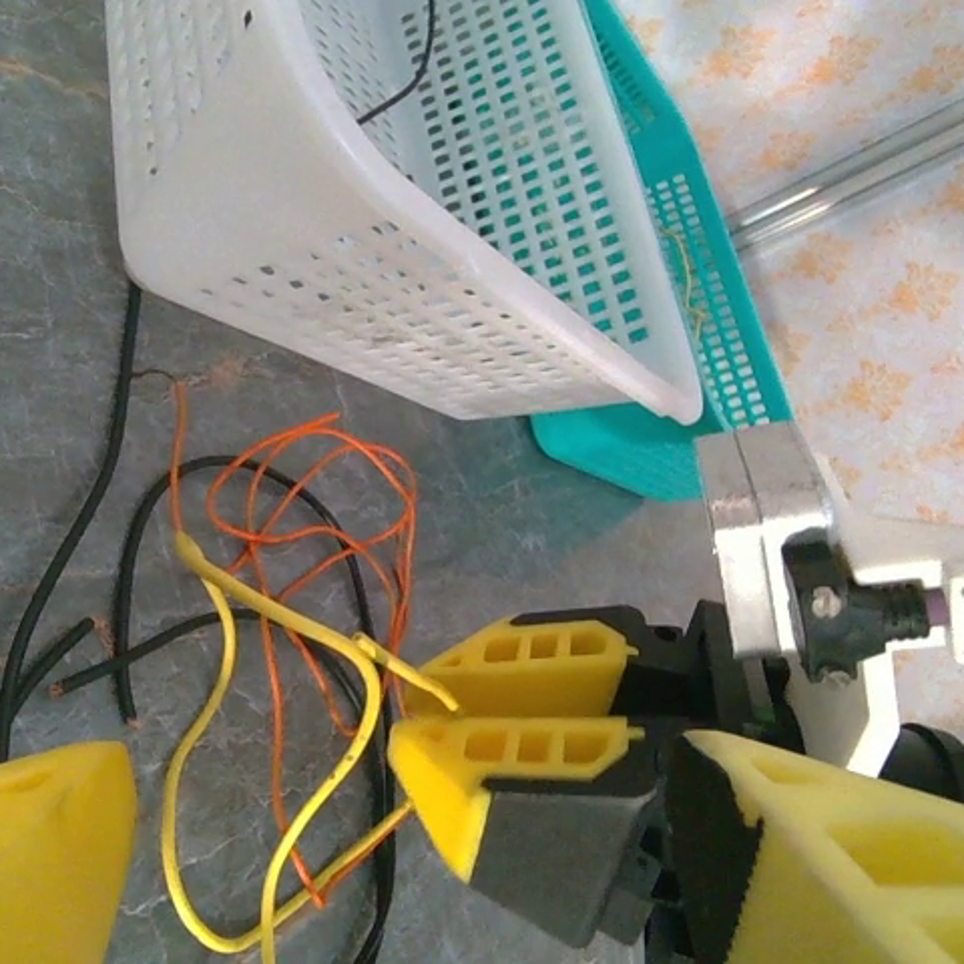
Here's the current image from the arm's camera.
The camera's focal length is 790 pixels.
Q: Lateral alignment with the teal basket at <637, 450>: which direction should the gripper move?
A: right
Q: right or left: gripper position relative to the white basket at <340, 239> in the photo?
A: right
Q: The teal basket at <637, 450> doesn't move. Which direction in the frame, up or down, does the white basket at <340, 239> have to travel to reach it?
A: down
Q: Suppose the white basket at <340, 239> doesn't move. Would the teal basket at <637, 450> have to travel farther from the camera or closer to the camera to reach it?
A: closer
